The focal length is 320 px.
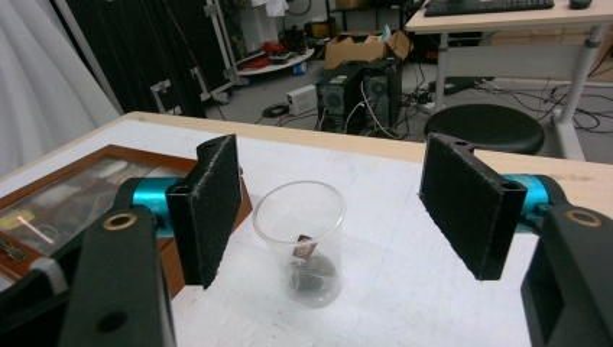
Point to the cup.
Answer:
[302,239]

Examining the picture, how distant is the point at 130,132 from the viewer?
2.173 ft

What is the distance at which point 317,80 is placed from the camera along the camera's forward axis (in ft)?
9.090

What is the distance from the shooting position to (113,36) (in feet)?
5.679

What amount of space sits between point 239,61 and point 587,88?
2.543 meters

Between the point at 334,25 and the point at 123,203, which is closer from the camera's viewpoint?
the point at 123,203

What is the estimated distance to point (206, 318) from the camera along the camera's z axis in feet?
0.910

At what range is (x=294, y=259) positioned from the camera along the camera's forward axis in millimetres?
222

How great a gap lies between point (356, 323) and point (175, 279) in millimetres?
172

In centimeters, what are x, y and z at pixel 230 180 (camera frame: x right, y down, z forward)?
(-2.5, 0.2, 10.3)

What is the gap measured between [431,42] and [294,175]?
2.607 meters

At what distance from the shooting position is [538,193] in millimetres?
80

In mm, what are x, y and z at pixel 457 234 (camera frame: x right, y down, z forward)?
(44, 18, 92)

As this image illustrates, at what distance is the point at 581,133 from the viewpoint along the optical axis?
5.080 feet

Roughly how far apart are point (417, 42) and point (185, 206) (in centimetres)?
294.4

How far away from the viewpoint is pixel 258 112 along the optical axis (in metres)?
2.398

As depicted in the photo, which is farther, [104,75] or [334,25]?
[334,25]

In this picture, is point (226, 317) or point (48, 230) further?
point (48, 230)
